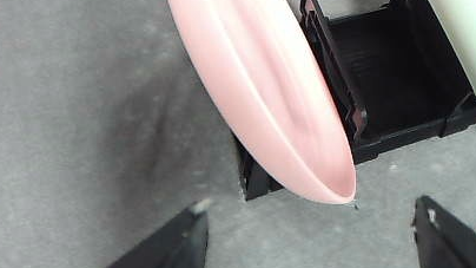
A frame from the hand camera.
the black rack seen at (x=400, y=86) axial distance ahead of gripper: 11 inches
the pink plate seen at (x=265, y=110) axial distance ahead of gripper: 4 inches
the black rack seen at (x=400, y=86) L-R distance from jaws: 3 inches to the right
lateral correction for the pink plate seen at (x=265, y=110): Left
